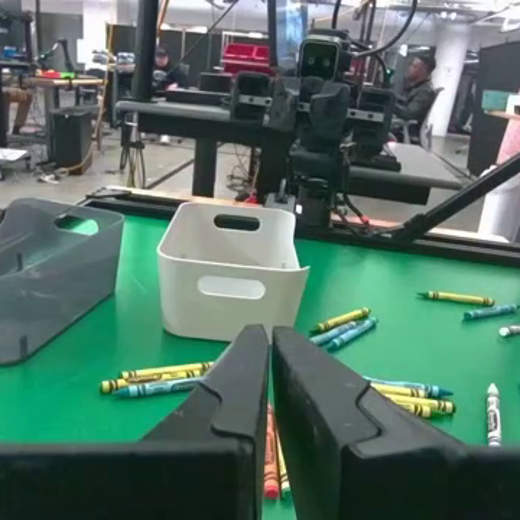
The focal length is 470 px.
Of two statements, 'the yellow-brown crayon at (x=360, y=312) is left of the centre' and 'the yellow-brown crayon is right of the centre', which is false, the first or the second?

the first

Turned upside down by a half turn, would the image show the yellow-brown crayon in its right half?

no

